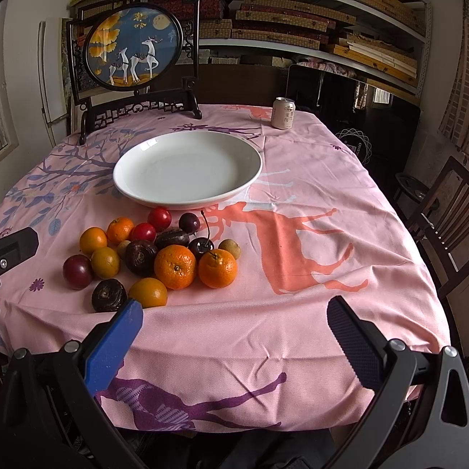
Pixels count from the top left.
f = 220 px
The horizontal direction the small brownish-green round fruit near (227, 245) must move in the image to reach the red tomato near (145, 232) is left.
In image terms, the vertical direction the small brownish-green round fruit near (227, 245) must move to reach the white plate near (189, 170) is up.
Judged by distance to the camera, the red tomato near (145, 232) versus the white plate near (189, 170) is closer.
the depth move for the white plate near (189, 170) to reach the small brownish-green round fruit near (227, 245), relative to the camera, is closer
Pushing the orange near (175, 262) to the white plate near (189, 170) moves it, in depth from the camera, farther
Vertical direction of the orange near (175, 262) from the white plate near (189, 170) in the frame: down
